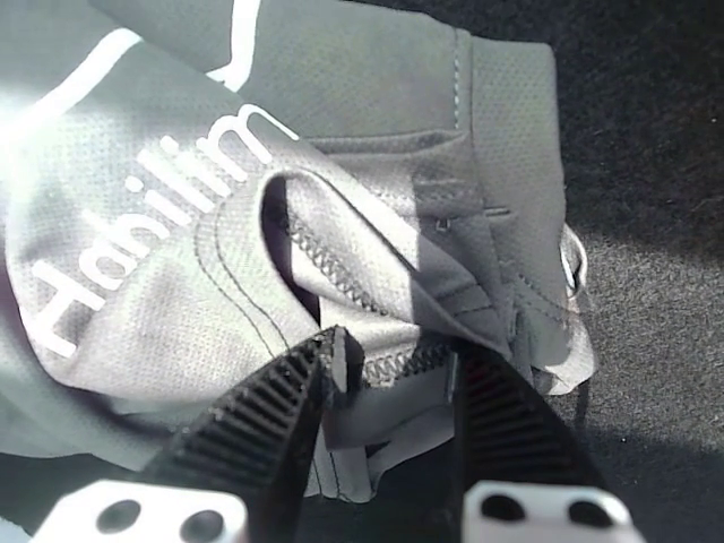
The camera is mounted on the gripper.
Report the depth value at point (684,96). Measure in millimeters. 135 mm
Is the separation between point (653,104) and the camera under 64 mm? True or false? false
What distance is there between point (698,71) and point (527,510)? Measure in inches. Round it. 5 in
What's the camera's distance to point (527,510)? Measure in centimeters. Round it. 7 cm
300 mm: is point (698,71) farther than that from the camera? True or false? false
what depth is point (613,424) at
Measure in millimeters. 205 mm
